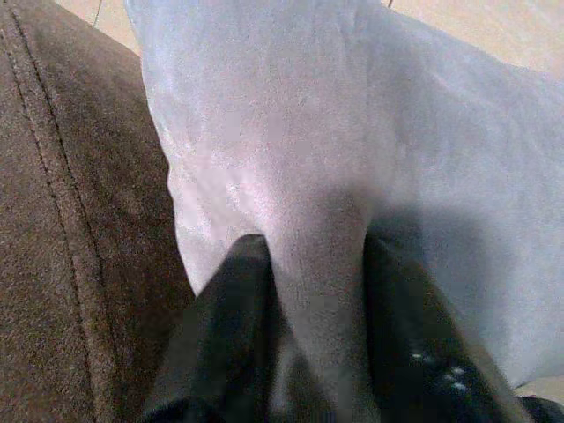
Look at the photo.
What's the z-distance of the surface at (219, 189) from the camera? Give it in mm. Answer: Its depth is about 98 mm.
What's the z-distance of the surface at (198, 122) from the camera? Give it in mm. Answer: Its depth is about 99 mm.
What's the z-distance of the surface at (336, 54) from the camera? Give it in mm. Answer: Its depth is about 96 mm.
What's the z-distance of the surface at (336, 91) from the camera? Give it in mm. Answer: Its depth is about 93 mm.
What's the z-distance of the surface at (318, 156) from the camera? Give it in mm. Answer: Its depth is about 87 mm.
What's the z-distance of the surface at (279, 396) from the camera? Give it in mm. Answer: Its depth is about 76 mm.
